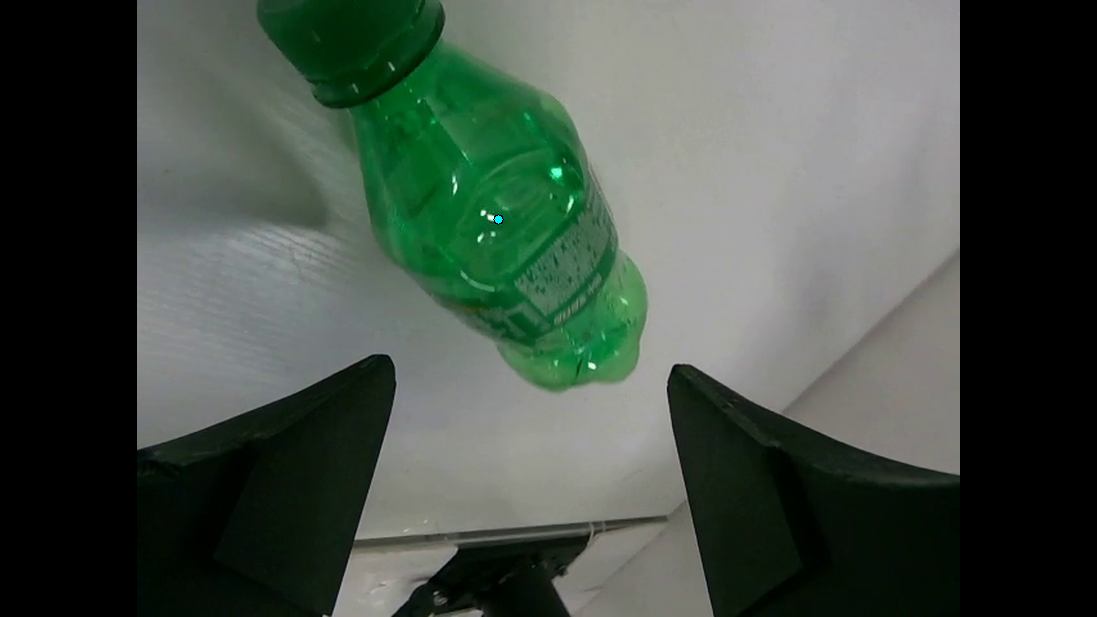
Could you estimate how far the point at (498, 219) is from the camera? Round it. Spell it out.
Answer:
twelve centimetres
